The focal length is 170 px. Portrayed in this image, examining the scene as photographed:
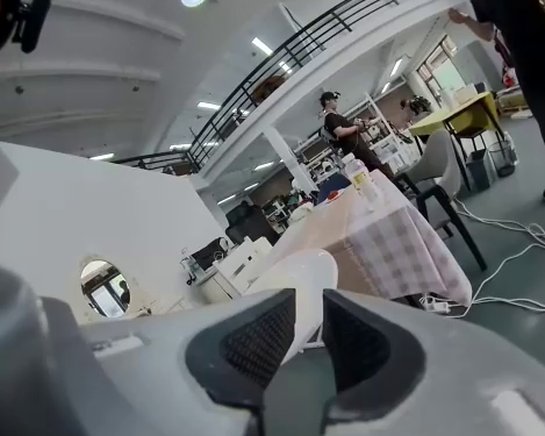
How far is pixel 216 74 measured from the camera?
3.296 metres

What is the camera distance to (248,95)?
3428 mm

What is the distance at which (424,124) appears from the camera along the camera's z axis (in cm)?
122.3

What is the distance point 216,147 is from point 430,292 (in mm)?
4559

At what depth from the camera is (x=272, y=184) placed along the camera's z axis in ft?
17.226

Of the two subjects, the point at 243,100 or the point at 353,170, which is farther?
the point at 243,100

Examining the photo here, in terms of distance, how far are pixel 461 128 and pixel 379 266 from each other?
1692mm

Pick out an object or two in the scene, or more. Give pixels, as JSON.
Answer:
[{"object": "white chair", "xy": [303, 280]}]

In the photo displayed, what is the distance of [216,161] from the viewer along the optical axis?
4.129m

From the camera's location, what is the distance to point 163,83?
2876 mm

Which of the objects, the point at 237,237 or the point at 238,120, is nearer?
the point at 237,237

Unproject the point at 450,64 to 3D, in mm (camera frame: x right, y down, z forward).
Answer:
(4375, -3932, 2012)

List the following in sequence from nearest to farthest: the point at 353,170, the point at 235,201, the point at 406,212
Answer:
the point at 406,212 → the point at 353,170 → the point at 235,201

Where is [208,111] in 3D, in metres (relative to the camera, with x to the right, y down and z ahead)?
(-1.787, -2.746, 4.134)

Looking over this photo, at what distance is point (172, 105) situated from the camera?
11.629ft

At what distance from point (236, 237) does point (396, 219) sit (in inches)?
68.61

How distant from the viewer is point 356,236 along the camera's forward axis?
1.550 feet

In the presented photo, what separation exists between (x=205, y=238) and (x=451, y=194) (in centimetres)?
244.2
